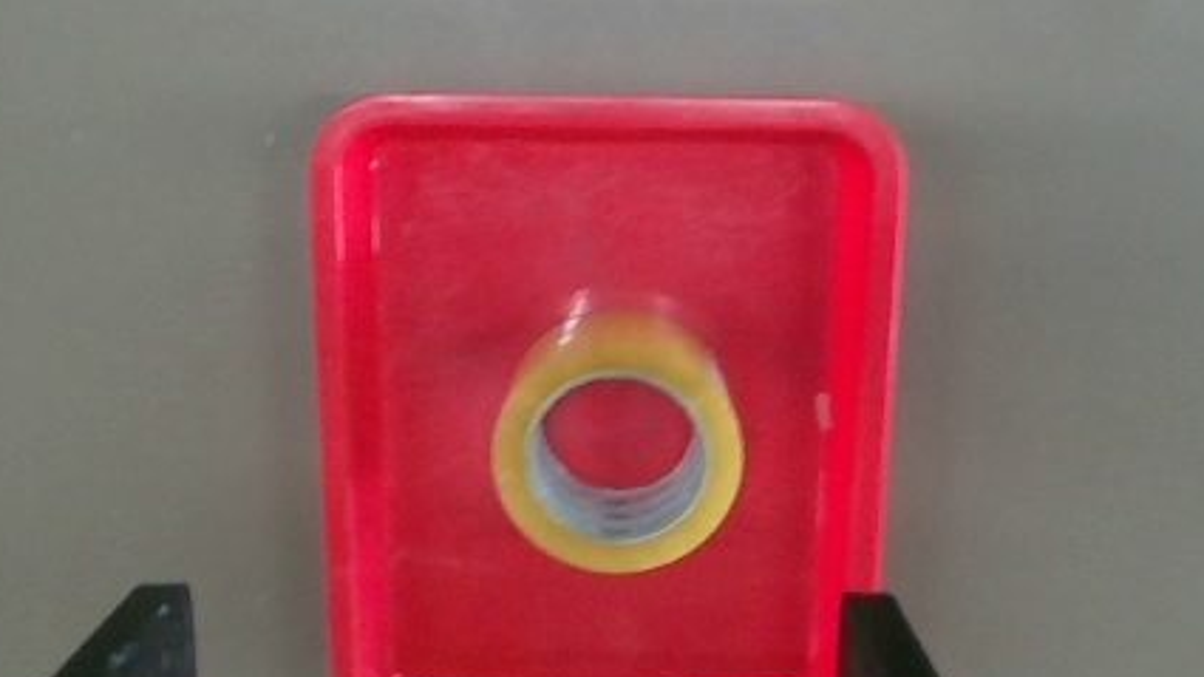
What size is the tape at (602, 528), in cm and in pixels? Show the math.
Actual span ≈ 11.9 cm
Edges: (618, 313), (618, 573)
Span in the image = 573 − 313 = 260 px
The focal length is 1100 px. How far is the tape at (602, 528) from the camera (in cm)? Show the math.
Distance = focal length × actual span / span in the image = 1100 × 11.9 / 260 = 50.3 cm
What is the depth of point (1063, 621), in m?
0.554
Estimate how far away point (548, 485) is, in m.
0.513
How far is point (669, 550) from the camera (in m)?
0.498
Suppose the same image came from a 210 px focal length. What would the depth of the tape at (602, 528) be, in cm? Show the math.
Distance = focal length × actual span / span in the image = 210 × 11.9 / 260 = 9.6 cm
